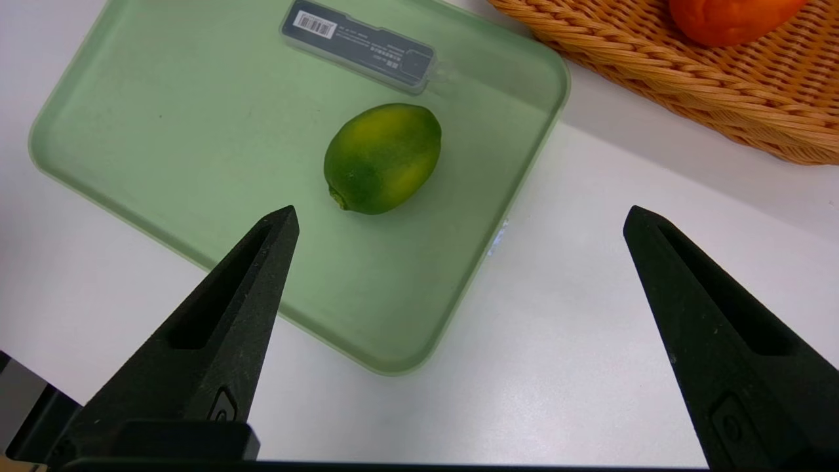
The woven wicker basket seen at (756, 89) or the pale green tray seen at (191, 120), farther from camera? the pale green tray
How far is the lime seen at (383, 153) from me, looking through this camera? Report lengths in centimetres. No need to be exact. 27 centimetres
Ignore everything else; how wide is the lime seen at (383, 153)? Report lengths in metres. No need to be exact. 0.09 metres
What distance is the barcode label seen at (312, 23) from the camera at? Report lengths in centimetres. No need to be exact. 33 centimetres
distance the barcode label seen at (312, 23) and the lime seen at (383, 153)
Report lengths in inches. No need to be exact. 6 inches
